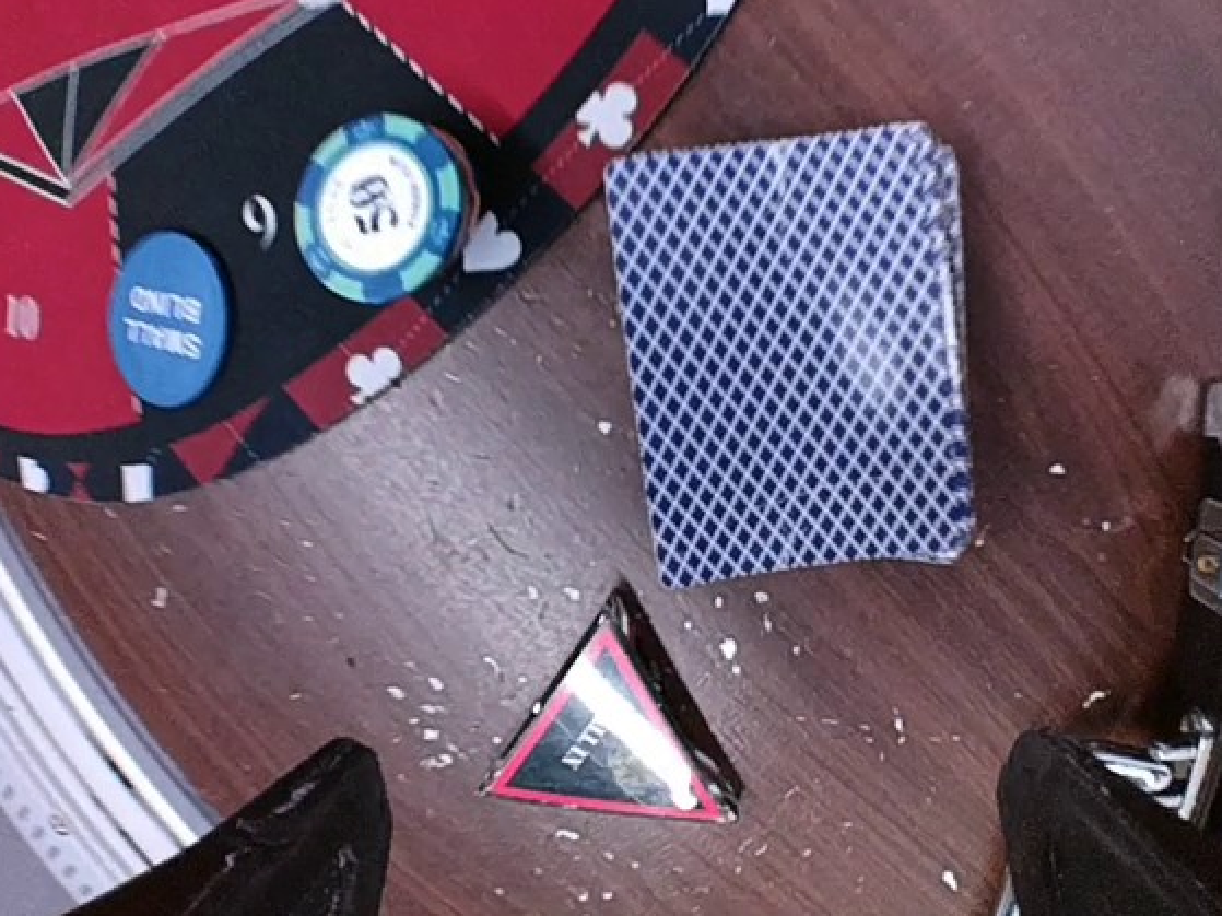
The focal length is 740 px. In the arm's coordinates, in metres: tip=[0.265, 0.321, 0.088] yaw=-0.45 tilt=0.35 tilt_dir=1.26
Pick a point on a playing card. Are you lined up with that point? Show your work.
Playing card: at (792, 278)
Spot straight below the gripper: (710, 600)
Offset right in the picture ≈ 0.018 m
Offset up in the picture ≈ 0.073 m
Picture right, in the arm's axes = (cos(yaw), sin(yaw)) = (cos(-0.45), sin(-0.45)) = (0.900, -0.435)
Picture up, in the arm's axes = (-sin(yaw), cos(yaw)) = (0.435, 0.900)
Move = offset right × picture right + offset up × picture up = 0.018 × (0.900, -0.435) + 0.073 × (0.435, 0.900) = (0.048, 0.058) m
New position = tip + move = (0.265, 0.321) + (0.048, 0.058) = (0.313, 0.379) m
Distance to move = √(0.048² + 0.058²) = 0.075 m
Lined up (within 0.02 m)? 0.075 ≥ 0.02, so no
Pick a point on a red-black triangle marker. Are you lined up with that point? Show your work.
Red-black triangle marker: at (608, 742)
Spot straight below the gripper: (710, 600)
Offset right in the picture ≈ -0.025 m
Offset up in the picture ≈ -0.034 m
Picture right, in the arm's axes = (cos(yaw), sin(yaw)) = (cos(-0.45), sin(-0.45)) = (0.900, -0.435)
Picture up, in the arm's axes = (-sin(yaw), cos(yaw)) = (0.435, 0.900)
Move = offset right × picture right + offset up × picture up = -0.025 × (0.900, -0.435) + (-0.034) × (0.435, 0.900) = (-0.037, -0.020) m
New position = tip + move = (0.265, 0.321) + (-0.037, -0.020) = (0.228, 0.301) m
Distance to move = √((-0.037)² + (-0.020)²) = 0.042 m
Lined up (within 0.02 m)? 0.042 ≥ 0.02, so no
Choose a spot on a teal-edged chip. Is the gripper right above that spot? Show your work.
Teal-edged chip: at (383, 206)
Spot straight below the gripper: (710, 600)
Offset right in the picture ≈ -0.065 m
Offset up in the picture ≈ 0.092 m
Picture right, in the arm's axes = (cos(yaw), sin(yaw)) = (cos(-0.45), sin(-0.45)) = (0.900, -0.435)
Picture up, in the arm's axes = (-sin(yaw), cos(yaw)) = (0.435, 0.900)
Move = offset right × picture right + offset up × picture up = -0.065 × (0.900, -0.435) + 0.092 × (0.435, 0.900) = (-0.018, 0.111) m
New position = tip + move = (0.265, 0.321) + (-0.018, 0.111) = (0.247, 0.432) m
Distance to move = √((-0.018)² + 0.111²) = 0.112 m
Lined up (within 0.02 m)? 0.112 ≥ 0.02, so no
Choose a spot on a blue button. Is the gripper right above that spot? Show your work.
Blue button: at (171, 315)
Spot straight below the gripper: (710, 600)
Offset right in the picture ≈ -0.146 m
Offset up in the picture ≈ 0.074 m
Picture right, in the arm's axes = (cos(yaw), sin(yaw)) = (cos(-0.45), sin(-0.45)) = (0.900, -0.435)
Picture up, in the arm's axes = (-sin(yaw), cos(yaw)) = (0.435, 0.900)
Move = offset right × picture right + offset up × picture up = -0.146 × (0.900, -0.435) + 0.074 × (0.435, 0.900) = (-0.099, 0.130) m
New position = tip + move = (0.265, 0.321) + (-0.099, 0.130) = (0.166, 0.451) m
Distance to move = √((-0.099)² + 0.130²) = 0.163 m
Lined up (within 0.02 m)? 0.163 ≥ 0.02, so no
